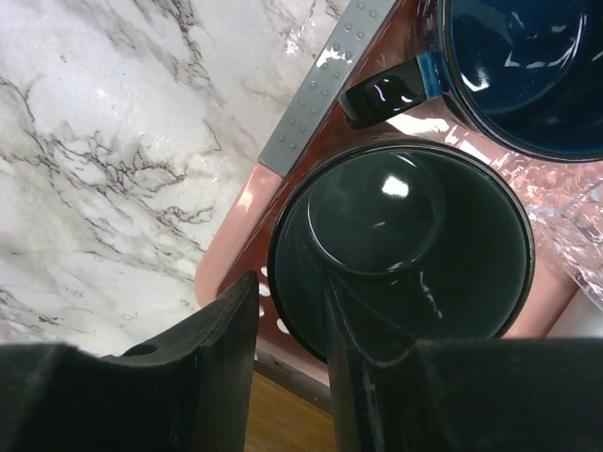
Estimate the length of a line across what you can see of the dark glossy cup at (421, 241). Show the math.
Actual span: about 8.7 cm
Opposite edges: (269, 264), (529, 226)
Span in pixels = sqrt((529 - 269)^2 + (264 - 226)^2) = 263 px
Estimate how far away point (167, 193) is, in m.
0.217
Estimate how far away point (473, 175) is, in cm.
12.5
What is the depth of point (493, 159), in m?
0.196
